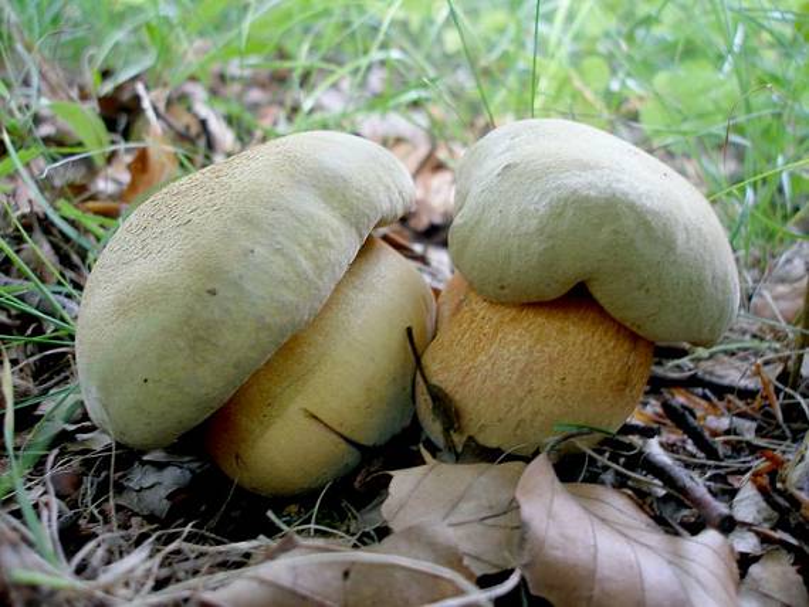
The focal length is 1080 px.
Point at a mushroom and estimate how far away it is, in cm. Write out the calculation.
Location: (261, 314)
Edges: (117, 438), (409, 177)
Apparent size = √((409 - 117)² + (438 - 177)²) = 392 px
True size ≈ 9.2 cm
Depth = focal length · true size / apparent size = 1080 · 9.2 / 392 = 25.3 cm
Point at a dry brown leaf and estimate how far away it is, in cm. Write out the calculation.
Location: (461, 508)
Edges: (392, 481), (518, 531)
Apparent size = √((518 - 392)² + (531 - 481)²) = 136 px
True size ≈ 3.2 cm
Depth = focal length · true size / apparent size = 1080 · 3.2 / 136 = 25.4 cm
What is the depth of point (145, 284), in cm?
24.4
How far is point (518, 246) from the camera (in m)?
0.25
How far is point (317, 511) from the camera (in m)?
0.28
